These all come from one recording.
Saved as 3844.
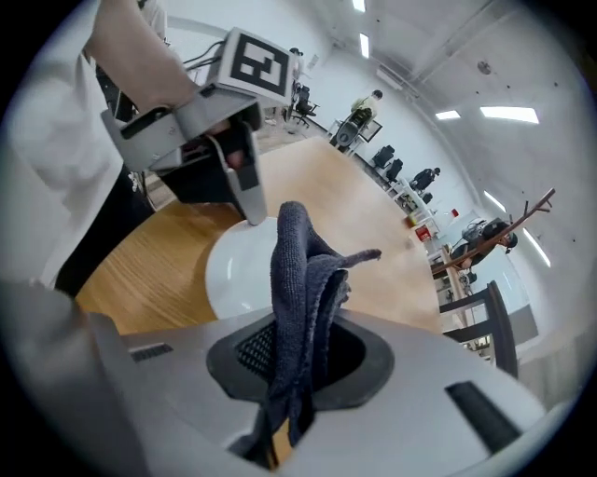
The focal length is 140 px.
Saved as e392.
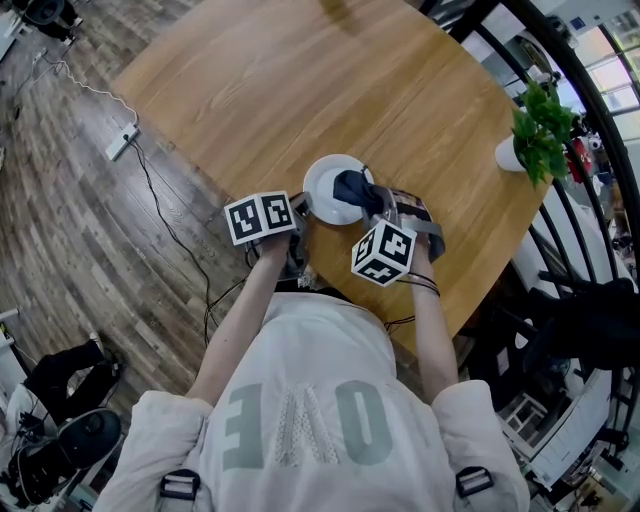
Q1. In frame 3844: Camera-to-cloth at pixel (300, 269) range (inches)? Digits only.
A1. 3.3

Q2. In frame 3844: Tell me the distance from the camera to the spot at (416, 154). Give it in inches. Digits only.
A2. 149.2

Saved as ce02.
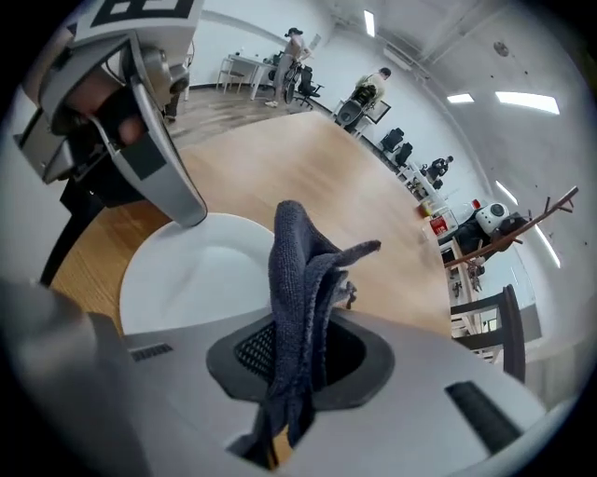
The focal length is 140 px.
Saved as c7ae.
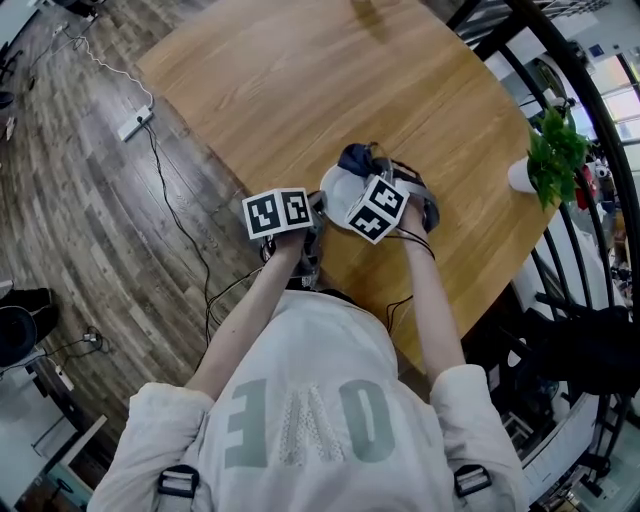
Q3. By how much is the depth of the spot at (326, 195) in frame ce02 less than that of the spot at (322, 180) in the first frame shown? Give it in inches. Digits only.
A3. 5.2

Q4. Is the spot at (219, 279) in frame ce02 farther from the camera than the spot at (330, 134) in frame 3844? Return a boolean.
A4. false

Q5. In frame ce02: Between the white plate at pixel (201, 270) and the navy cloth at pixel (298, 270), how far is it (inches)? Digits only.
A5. 3.3

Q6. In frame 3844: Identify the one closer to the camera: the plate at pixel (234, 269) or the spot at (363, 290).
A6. plate at pixel (234, 269)

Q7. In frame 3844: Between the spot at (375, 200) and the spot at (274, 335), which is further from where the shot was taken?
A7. spot at (375, 200)

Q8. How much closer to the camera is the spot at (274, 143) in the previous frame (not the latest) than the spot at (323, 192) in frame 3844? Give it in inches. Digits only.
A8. 3.7

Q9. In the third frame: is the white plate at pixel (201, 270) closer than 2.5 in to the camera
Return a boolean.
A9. false

